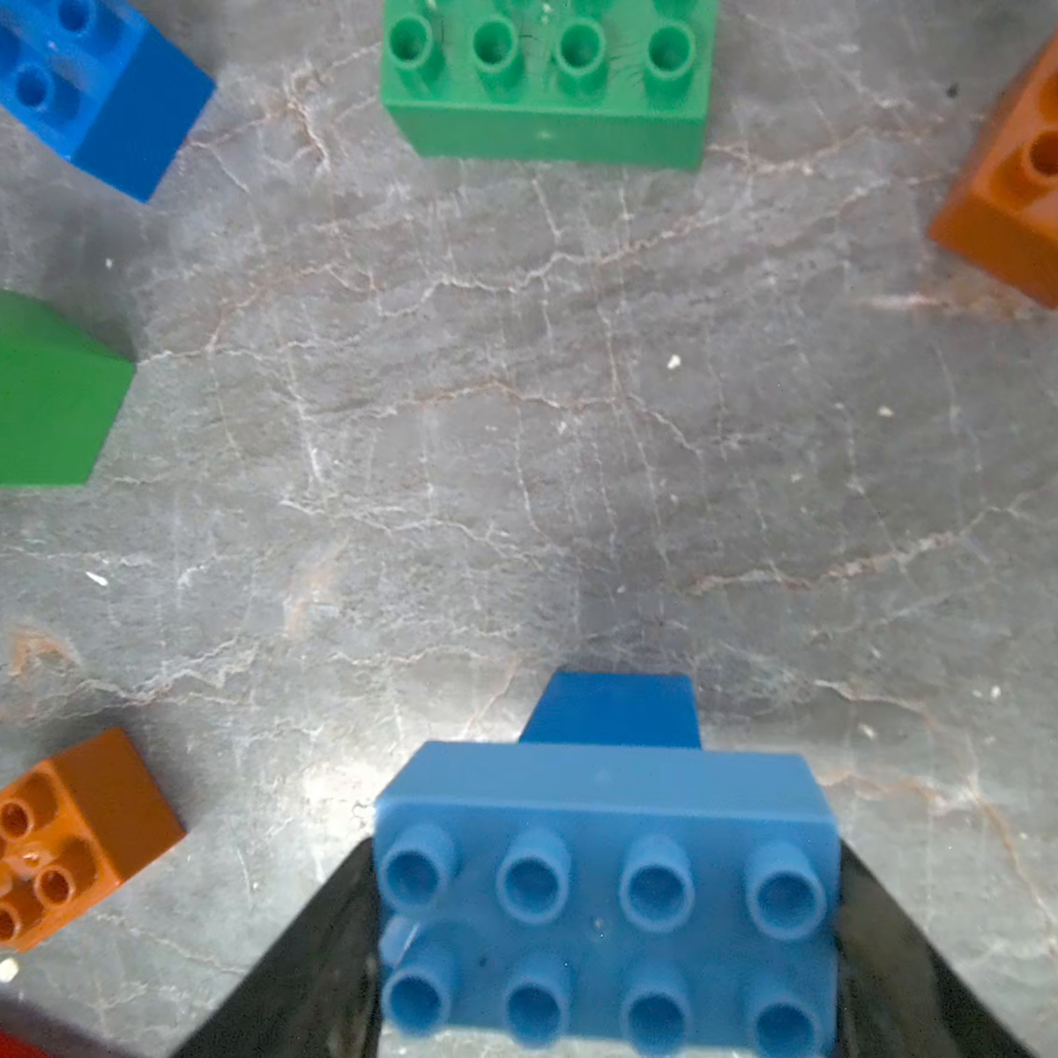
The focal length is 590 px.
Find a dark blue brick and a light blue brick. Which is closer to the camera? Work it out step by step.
Dark blue brick: pixel (610, 710), depth ~ 12.2 cm
Light blue brick: pixel (607, 897), depth ~ 8.1 cm
Compare the depths: 8.1 < 12.2
Closer: light blue brick
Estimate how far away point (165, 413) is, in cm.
14.4
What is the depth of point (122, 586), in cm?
14.8
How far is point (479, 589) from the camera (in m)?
0.139
